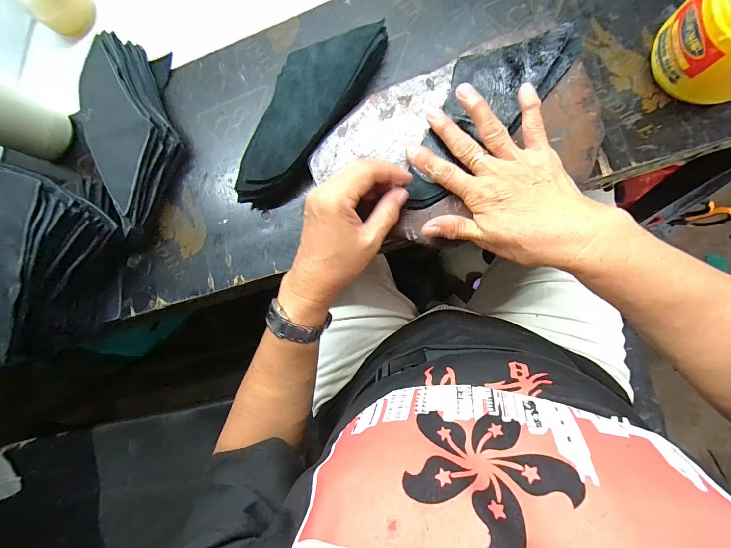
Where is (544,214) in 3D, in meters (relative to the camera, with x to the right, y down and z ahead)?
(0.136, -0.045, 0.235)

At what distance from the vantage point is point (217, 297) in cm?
108.1

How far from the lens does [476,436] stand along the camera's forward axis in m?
0.19

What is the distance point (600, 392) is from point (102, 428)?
854 mm

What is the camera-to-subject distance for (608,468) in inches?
6.31

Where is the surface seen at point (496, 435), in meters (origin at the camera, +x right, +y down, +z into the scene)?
(0.082, 0.100, 0.193)

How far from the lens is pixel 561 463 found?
167 mm

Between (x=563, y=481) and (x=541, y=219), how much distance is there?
0.17 metres

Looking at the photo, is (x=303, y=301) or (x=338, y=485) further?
(x=303, y=301)

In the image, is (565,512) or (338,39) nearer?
(565,512)

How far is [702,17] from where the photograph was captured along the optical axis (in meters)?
0.24

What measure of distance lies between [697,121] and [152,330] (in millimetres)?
1043

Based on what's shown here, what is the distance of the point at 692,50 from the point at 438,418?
353 millimetres

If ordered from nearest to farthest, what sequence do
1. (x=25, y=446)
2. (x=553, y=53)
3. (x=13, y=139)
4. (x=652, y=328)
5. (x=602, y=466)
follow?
(x=602, y=466) → (x=652, y=328) → (x=553, y=53) → (x=13, y=139) → (x=25, y=446)

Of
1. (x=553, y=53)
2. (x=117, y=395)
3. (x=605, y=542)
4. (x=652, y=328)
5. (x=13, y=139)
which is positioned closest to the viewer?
(x=605, y=542)

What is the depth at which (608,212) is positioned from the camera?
0.22 meters

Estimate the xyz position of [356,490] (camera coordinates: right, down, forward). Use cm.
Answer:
(-0.5, 12.4, 17.7)

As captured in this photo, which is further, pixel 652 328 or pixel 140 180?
pixel 140 180

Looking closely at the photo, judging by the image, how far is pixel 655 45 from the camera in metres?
0.28

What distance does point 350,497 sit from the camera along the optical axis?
0.575 feet

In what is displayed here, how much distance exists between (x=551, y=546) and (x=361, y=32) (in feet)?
1.33

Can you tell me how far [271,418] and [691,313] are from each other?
33.8cm

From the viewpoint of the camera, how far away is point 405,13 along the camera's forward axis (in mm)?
326
